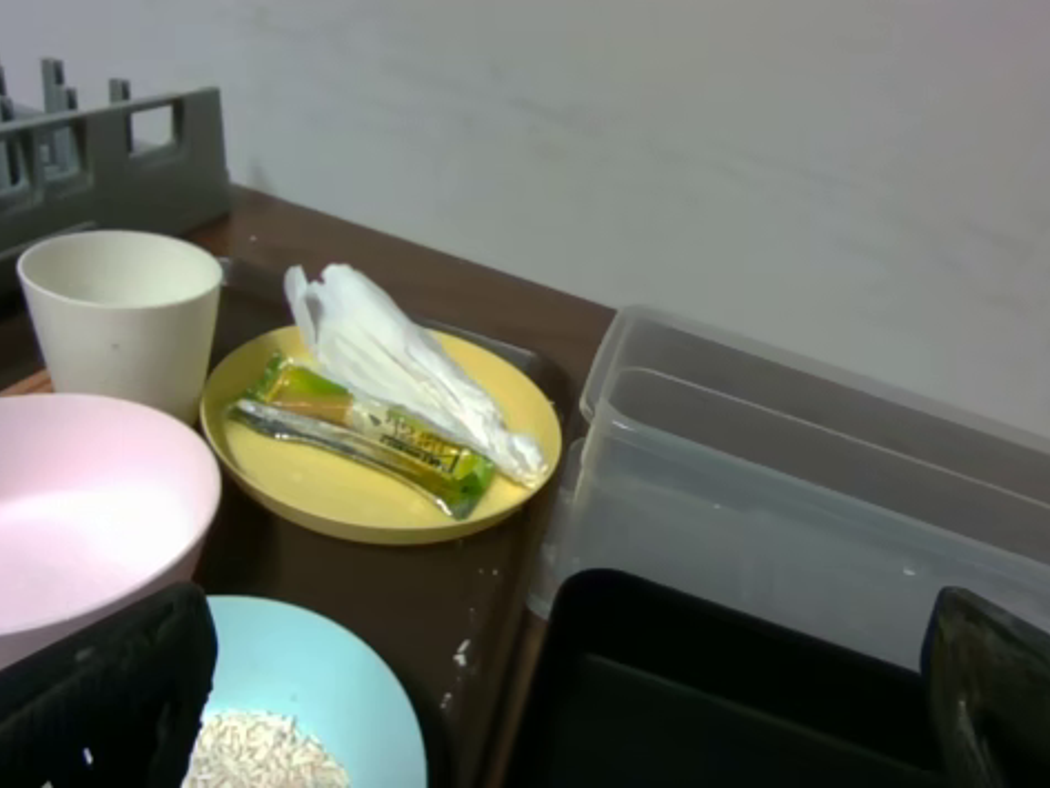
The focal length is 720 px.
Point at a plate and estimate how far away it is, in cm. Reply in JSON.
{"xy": [322, 489], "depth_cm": 34.6}
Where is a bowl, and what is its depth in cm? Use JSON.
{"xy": [36, 509], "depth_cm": 28.8}
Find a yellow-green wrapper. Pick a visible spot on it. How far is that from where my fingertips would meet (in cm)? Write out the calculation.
Where the fingertips would meet: at (558, 650), depth ≈ 9.5 cm
Yellow-green wrapper: at (303, 409), depth ≈ 36.8 cm
Ahead = object depth − fingertip depth = 36.8 − 9.5 = 27.3 cm
Right of the fingertips ≈ -13.1 cm
Down from the fingertips ≈ -2.2 cm
Straight-line distance = √(ahead² + right² + down²) = √(27.3² + (-13.1)² + (-2.2)²) = 30.4 cm
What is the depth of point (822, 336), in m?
0.589
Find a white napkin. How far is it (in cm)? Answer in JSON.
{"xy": [376, 354], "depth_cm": 41.6}
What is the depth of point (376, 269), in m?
0.572
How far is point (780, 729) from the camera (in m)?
0.296
